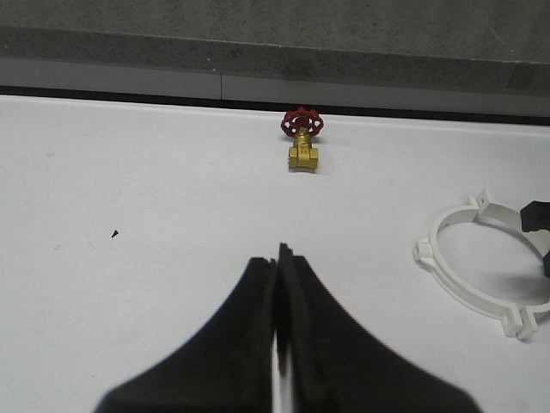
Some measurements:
Next: the spot at pixel <113, 239> or the spot at pixel <526, 31>, which is closer to the camera?
A) the spot at pixel <113, 239>
B) the spot at pixel <526, 31>
A)
Who's farther from the camera here, the spot at pixel <149, 234> or the spot at pixel <301, 299>?
A) the spot at pixel <149, 234>
B) the spot at pixel <301, 299>
A)
Determine the distance from the spot at pixel <301, 299> to the spot at pixel <1, 251>.
A) 29.5 inches
B) 57.2 inches
C) 15.3 inches
C)
What depth would a depth sensor at the camera report for the spot at pixel <234, 199>?
A) 12.2 inches
B) 17.9 inches
B)
